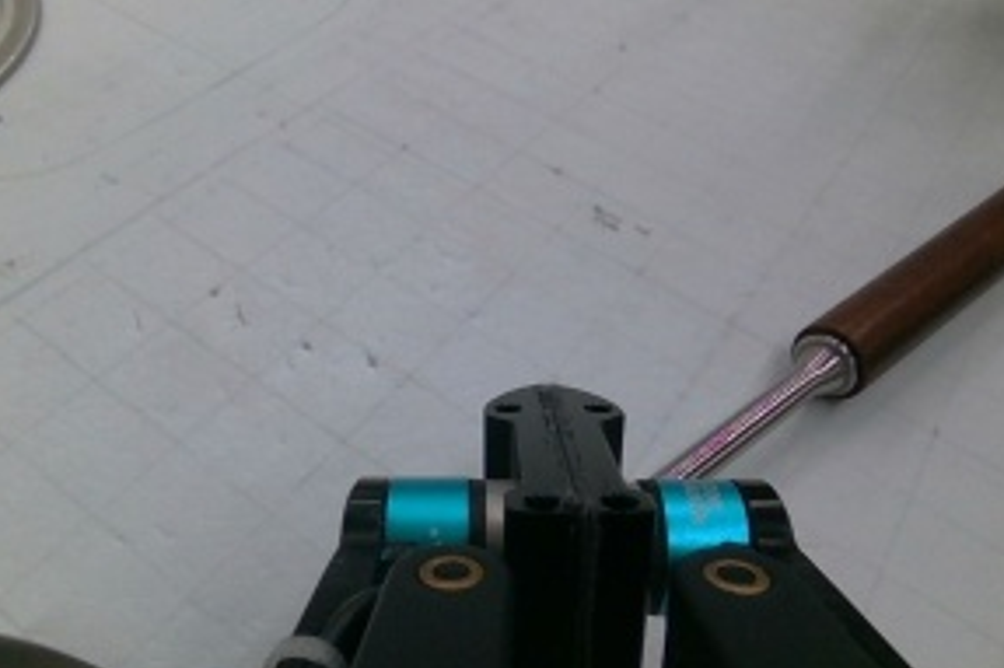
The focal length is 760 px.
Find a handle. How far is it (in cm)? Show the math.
Pixel: (963, 260)
Endpoints: (942, 231), (985, 286)
Size in the image = √((985 − 942)² + (286 − 231)²) = 70 px
True size ≈ 1.6 cm
Distance = focal length × true size / size in the image = 760 × 1.6 / 70 = 17.4 cm
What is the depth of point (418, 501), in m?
0.080
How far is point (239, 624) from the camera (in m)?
0.124
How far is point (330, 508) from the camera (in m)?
0.138
